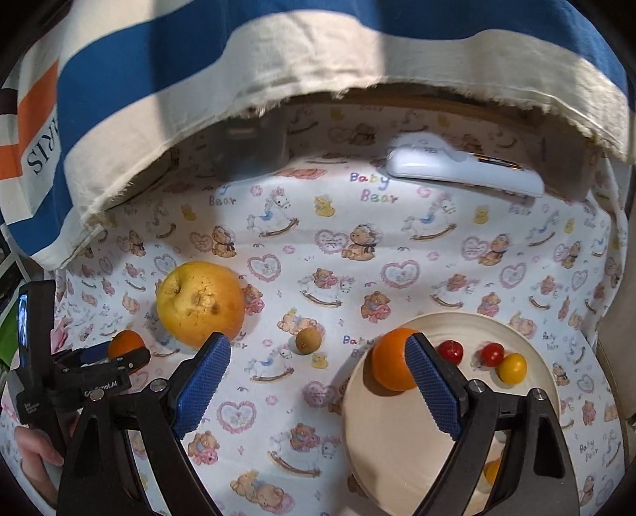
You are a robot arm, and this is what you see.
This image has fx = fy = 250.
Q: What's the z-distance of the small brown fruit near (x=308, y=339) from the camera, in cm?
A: approx. 21.4 centimeters
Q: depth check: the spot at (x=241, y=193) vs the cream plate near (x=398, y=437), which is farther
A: the spot at (x=241, y=193)
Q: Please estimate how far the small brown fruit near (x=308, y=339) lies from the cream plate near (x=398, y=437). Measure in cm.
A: approx. 11.6 centimeters
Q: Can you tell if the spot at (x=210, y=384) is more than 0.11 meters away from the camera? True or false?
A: false
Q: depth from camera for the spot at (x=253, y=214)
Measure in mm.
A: approx. 200 millimeters
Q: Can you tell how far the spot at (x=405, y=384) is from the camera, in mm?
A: approx. 158 millimeters
